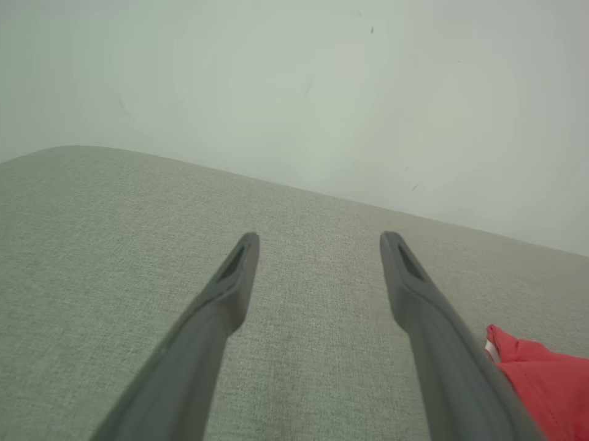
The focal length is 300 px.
Input: Could you tell me how far apart pixel (242, 28) and pixel (11, 106) really are?
1) 0.45 meters 2) 0.84 meters
Output: 1)
Input: Could you estimate how far pixel (11, 106) is from the camera?
1) 0.56 meters 2) 0.29 meters 3) 1.11 meters 4) 0.15 meters
Output: 1)
Input: How far is pixel (121, 348) located from pixel (248, 373)?
1) 0.06 meters 2) 0.08 meters 3) 0.04 meters
Output: 2)
Input: Where along the depth axis is pixel (248, 373), counting from the camera?
1) 0.19 meters 2) 0.51 meters 3) 0.31 meters
Output: 1)
Input: Give the depth of pixel (61, 78) relative to the camera.
1) 1.49 meters 2) 0.54 meters 3) 0.90 meters
Output: 2)
Input: Need depth of pixel (40, 212) from the camera.
1) 0.45 meters 2) 0.28 meters
Output: 2)
